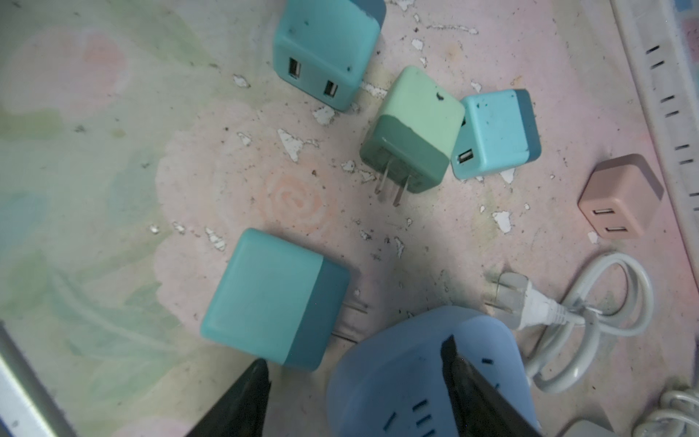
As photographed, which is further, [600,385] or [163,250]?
[600,385]

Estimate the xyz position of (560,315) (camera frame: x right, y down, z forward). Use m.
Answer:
(0.129, 0.051, 0.153)

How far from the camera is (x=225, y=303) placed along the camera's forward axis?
89 mm

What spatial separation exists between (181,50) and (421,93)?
11.1 centimetres

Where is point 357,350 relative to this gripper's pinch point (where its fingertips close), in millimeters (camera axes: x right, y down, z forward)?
(1, 5, 23)

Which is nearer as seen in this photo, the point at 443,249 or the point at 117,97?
the point at 117,97

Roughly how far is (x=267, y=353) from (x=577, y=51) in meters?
0.308

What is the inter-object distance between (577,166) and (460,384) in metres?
0.204

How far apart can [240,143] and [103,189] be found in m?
0.055

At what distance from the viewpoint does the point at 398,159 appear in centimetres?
11.5

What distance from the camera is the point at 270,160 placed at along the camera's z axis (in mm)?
119

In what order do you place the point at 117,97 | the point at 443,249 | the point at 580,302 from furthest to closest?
the point at 580,302, the point at 443,249, the point at 117,97

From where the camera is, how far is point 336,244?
12.7cm

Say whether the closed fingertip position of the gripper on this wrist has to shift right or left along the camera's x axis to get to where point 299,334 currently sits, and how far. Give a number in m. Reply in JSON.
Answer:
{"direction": "left", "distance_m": 0.021}

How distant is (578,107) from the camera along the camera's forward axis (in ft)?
0.659

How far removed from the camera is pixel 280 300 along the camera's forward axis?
9.4 cm

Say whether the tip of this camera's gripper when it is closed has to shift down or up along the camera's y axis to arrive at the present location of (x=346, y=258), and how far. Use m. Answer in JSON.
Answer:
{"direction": "up", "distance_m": 0.035}

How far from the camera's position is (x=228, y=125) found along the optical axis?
0.374ft

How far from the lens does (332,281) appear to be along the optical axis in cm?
10.2

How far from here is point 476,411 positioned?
0.072 metres

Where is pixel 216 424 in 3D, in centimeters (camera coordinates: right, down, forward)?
(-3.7, 4.9, 6.6)

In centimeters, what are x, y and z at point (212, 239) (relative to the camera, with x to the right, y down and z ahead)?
(-6.3, 0.5, 10.9)

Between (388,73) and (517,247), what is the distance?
0.135 meters

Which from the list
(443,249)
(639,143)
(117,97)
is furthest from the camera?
(639,143)

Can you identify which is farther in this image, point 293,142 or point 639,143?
point 639,143

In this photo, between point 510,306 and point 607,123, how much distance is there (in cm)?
19.0

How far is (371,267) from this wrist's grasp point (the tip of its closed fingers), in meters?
0.048
